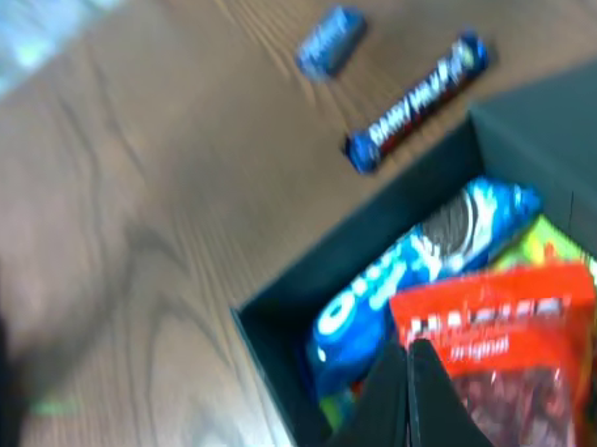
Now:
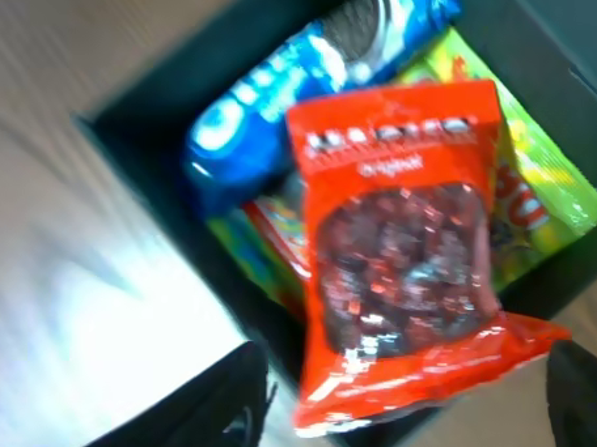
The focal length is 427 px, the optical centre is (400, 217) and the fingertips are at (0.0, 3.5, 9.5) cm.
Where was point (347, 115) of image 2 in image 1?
[443, 301]
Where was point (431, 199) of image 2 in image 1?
[520, 384]
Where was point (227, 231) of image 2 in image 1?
[335, 411]
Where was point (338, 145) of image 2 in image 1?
[434, 329]
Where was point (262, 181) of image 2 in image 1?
[369, 362]
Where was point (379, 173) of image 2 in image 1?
[468, 356]
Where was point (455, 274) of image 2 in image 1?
out of view
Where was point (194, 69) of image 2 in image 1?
[322, 267]
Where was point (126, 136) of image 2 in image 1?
[264, 324]
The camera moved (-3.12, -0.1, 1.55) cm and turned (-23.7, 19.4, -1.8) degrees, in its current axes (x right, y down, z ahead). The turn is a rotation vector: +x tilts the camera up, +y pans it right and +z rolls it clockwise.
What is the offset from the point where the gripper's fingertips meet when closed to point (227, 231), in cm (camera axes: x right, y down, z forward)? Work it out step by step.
Same point in image 1: (335, 411)
Lens distortion: small
With the camera's turn undone = (335, 411) rotated by (23.7, -19.4, 1.8) degrees = (182, 227)
Disparity in x = 182 − 227 = -45 px
Pixels from centre = 182 − 400 = -218 px
Depth = (focal length × move right − pixels from centre × move ahead) / disparity = (427 × (-3.12) − (-218) × 1.55) / (-45) = (-1332.24 − (-337.9)) / (-45) = -994.34 / (-45) = 22.1 cm
Right of the camera = (x − centre x) × depth / focal length = (227 − 400) × 22.1 / 427 = -9.0 cm
Down from the camera = (y − centre y) × depth / focal length = (231 − 217) × 22.1 / 427 = 0.7 cm
Offset = (right, down, depth) − fingertips = (-9.0, 0.7, 22.1) − (0.0, 3.5, 9.5) = (-9.0, -2.8, 12.6) cm
Between the fingers? no
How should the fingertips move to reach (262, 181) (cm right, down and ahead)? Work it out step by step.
Same point in image 1: (369, 362)
Lens distortion: small
With the camera's turn undone = (369, 362) rotated by (23.7, -19.4, 1.8) degrees = (216, 179)
Disparity in x = 216 − 262 = -46 px
Pixels from centre = 216 − 400 = -184 px
Depth = (focal length × move right − pixels from centre × move ahead) / disparity = (427 × (-3.12) − (-184) × 1.55) / (-46) = (-1332.24 − (-285.2)) / (-46) = -1047.04 / (-46) = 22.8 cm
Right of the camera = (x − centre x) × depth / focal length = (262 − 400) × 22.8 / 427 = -7.4 cm
Down from the camera = (y − centre y) × depth / focal length = (181 − 217) × 22.8 / 427 = -1.9 cm
Offset = (right, down, depth) − fingertips = (-7.4, -1.9, 22.8) − (0.0, 3.5, 9.5) = (-7.4, -5.4, 13.3) cm
Between the fingers? no
